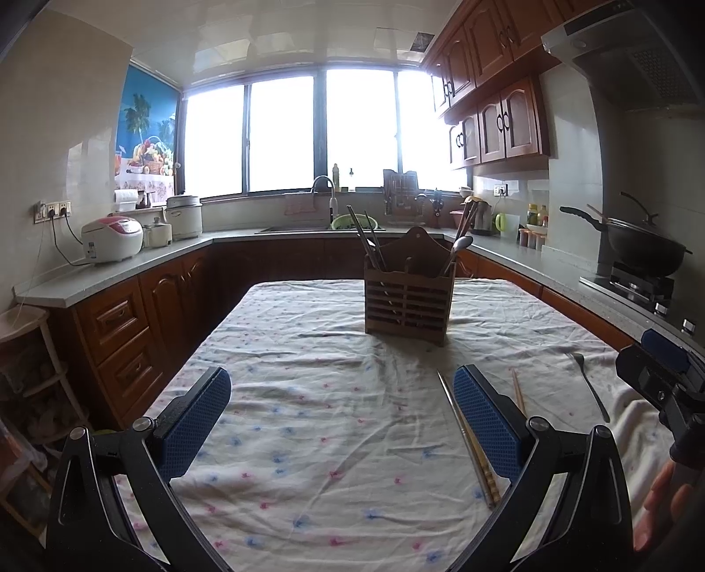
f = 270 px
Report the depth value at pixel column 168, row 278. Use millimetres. 1108
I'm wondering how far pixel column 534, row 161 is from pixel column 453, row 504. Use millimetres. 1479
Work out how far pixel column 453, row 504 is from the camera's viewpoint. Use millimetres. 158
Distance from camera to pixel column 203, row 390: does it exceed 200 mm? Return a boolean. False
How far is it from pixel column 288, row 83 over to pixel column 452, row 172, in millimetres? 1661
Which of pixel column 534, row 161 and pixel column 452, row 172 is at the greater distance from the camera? pixel column 452, row 172
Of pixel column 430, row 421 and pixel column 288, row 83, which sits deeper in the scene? pixel column 288, row 83
